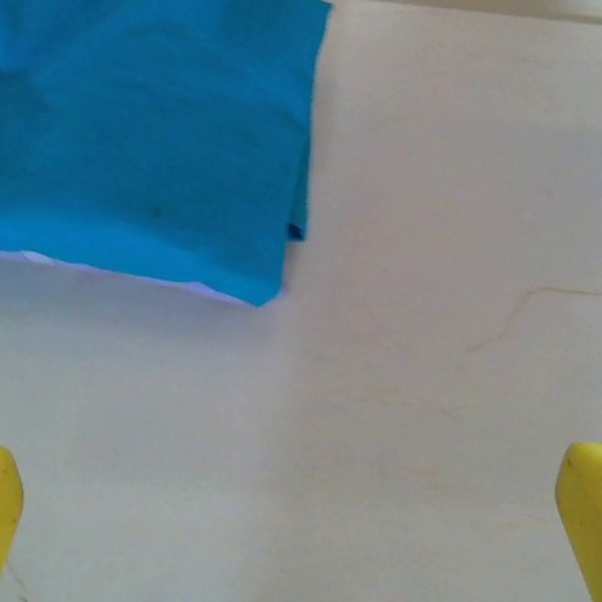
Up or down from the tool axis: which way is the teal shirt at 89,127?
up

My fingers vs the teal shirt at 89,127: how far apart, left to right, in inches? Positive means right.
-3.4

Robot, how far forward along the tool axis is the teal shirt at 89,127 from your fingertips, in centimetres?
16.8

